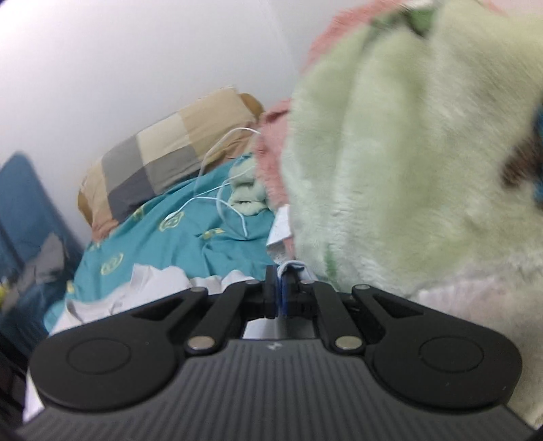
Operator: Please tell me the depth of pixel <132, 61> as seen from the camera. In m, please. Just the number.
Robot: 0.80
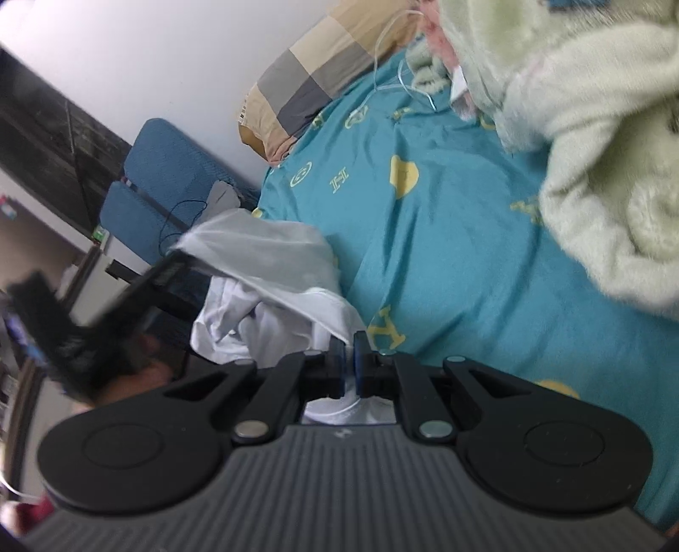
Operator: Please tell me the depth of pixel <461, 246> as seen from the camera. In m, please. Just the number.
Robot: 0.30
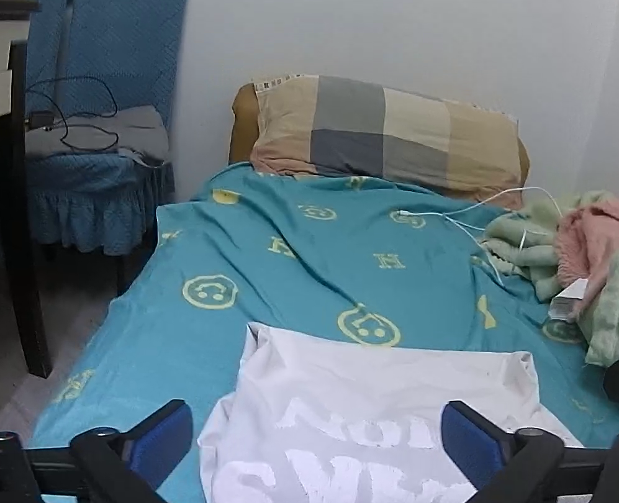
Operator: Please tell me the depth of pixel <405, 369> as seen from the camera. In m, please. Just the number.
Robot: 0.42
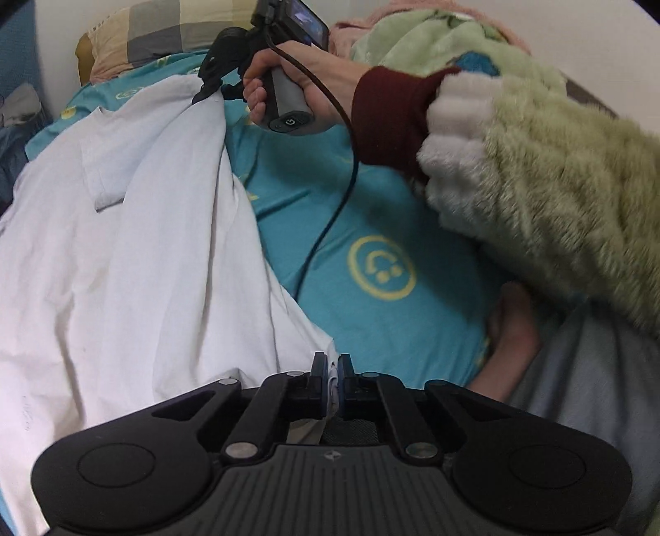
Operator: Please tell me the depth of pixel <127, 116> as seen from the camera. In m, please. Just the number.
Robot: 0.34
